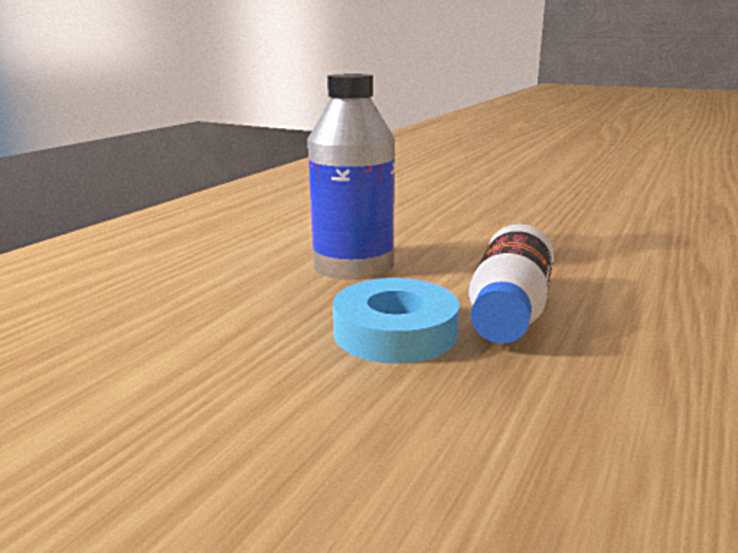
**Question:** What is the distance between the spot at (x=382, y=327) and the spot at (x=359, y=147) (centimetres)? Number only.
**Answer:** 13

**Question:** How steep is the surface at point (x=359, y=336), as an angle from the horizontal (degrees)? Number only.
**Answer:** 90

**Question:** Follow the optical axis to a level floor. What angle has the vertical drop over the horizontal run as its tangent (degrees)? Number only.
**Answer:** 22

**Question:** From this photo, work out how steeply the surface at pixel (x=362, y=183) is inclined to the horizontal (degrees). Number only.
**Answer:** 90

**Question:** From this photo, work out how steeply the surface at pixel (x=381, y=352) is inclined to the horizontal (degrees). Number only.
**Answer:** 90

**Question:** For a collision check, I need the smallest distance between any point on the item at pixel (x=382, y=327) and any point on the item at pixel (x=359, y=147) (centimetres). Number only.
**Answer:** 5

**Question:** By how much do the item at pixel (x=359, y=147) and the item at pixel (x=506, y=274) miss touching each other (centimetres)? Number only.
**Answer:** 7

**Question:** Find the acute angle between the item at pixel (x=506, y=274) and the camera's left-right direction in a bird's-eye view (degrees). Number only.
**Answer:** 71

